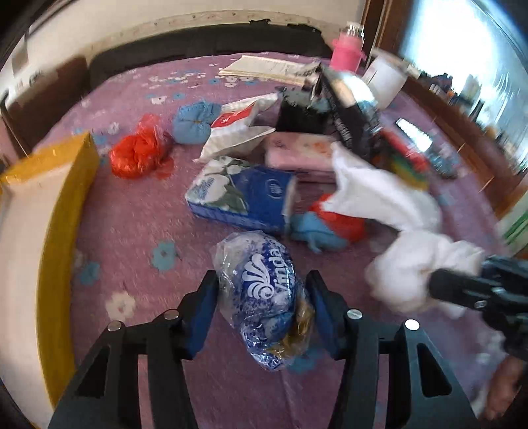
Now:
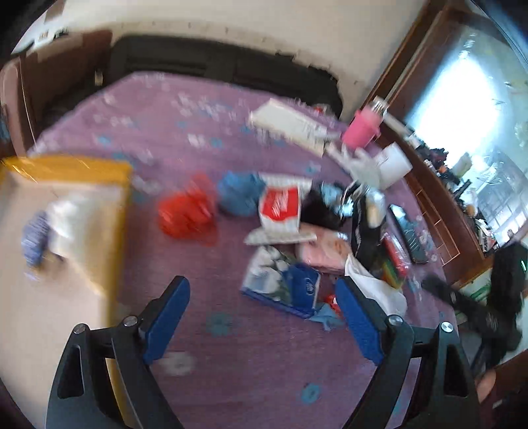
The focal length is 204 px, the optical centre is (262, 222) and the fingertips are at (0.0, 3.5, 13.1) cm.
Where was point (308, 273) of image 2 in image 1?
[274, 174]
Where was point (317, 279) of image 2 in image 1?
[290, 181]
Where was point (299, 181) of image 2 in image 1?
[263, 96]
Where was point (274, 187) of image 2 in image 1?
[235, 109]
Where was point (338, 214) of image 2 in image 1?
[305, 107]
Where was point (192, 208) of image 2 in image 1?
[137, 143]
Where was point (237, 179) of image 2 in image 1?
[187, 108]
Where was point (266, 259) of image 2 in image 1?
[215, 168]
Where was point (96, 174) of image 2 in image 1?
[66, 154]
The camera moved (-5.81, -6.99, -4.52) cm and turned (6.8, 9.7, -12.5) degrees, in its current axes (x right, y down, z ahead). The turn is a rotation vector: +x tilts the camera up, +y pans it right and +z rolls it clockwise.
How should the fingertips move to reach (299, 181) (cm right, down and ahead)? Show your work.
In image 1: (263, 96)
Lens distortion: too large to triangulate
Estimated depth ≈ 27.5 cm
Right of the camera = (x − centre x) × depth / focal length = (299 − 262) × 27.5 / 204 = 5.0 cm
Down from the camera = (y − centre y) × depth / focal length = (181 − 222) × 27.5 / 204 = -5.5 cm
From the fingertips = (right, down, depth) − fingertips = (5.0, -5.5, 27.5) − (0.0, 3.5, 13.1) = (5.0, -9.0, 14.4) cm
Between the fingers? no
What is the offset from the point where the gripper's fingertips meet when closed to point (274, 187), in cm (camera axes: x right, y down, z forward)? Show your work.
In image 1: (235, 109)
Lens distortion: too large to triangulate
Estimated depth ≈ 25.8 cm
Right of the camera = (x − centre x) × depth / focal length = (274 − 262) × 25.8 / 204 = 1.5 cm
Down from the camera = (y − centre y) × depth / focal length = (187 − 222) × 25.8 / 204 = -4.4 cm
From the fingertips = (right, down, depth) − fingertips = (1.5, -4.4, 25.8) − (0.0, 3.5, 13.1) = (1.5, -7.9, 12.7) cm
Between the fingers? no
